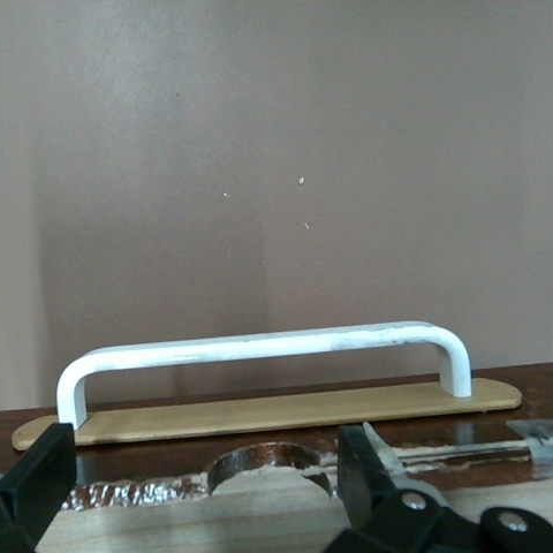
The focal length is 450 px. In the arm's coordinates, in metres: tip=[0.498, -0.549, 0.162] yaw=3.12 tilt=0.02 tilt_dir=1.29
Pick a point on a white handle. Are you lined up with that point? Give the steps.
White handle: at (252, 346)
Where the gripper would land: (207, 447)
Offset right in the picture ≈ 0.018 m
Offset up in the picture ≈ 0.031 m
Picture right, in the arm's axes = (cos(yaw), sin(yaw)) = (cos(3.12), sin(3.12)) = (-1.000, 0.022)
Picture up, in the arm's axes = (-sin(yaw), cos(yaw)) = (-0.022, -1.000)
Move = offset right · picture right + offset up · picture up = 0.018 · (-1.000, 0.022) + 0.031 · (-0.022, -1.000) = (-0.019, -0.031) m
Target = tip + move = (0.498, -0.549) + (-0.019, -0.031) = (0.479, -0.580) m
Distance to move = √((-0.019)² + (-0.031)²) = 0.036 m
Lined up (within 0.02 m)? 0.036 ≥ 0.02, so no
